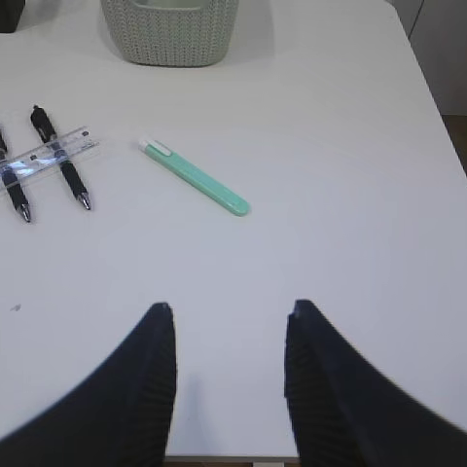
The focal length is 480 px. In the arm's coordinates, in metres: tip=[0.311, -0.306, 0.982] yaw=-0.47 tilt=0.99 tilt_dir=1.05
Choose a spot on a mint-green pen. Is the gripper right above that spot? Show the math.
Mint-green pen: at (152, 148)
Going straight down, the gripper lands at: (199, 437)
Offset right in the image: about -0.047 m
Offset up in the image: about 0.251 m
Image right, in the arm's axes = (cos(yaw), sin(yaw)) = (cos(-0.47), sin(-0.47)) = (0.892, -0.453)
Image up, in the arm's axes = (-sin(yaw), cos(yaw)) = (0.453, 0.892)
Move = offset right * image right + offset up * image up = -0.047 * (0.892, -0.453) + 0.251 * (0.453, 0.892) = (0.072, 0.245) m
Goal = tip + move = (0.311, -0.306) + (0.072, 0.245) = (0.383, -0.061) m
Length of the move = sqrt(0.072^2 + 0.245^2) = 0.255 m
Lined up (within 0.02 m)? 0.255 >= 0.02, so no
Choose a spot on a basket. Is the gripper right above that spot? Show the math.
Basket: at (165, 33)
Going straight down, the gripper lands at: (199, 437)
Offset right in the image: about -0.041 m
Offset up in the image: about 0.387 m
Image right, in the arm's axes = (cos(yaw), sin(yaw)) = (cos(-0.47), sin(-0.47)) = (0.892, -0.453)
Image up, in the arm's axes = (-sin(yaw), cos(yaw)) = (0.453, 0.892)
Move = offset right * image right + offset up * image up = -0.041 * (0.892, -0.453) + 0.387 * (0.453, 0.892) = (0.139, 0.364) m
Goal = tip + move = (0.311, -0.306) + (0.139, 0.364) = (0.450, 0.058) m
Length of the move = sqrt(0.139^2 + 0.364^2) = 0.390 m
Lined up (within 0.02 m)? 0.390 >= 0.02, so no
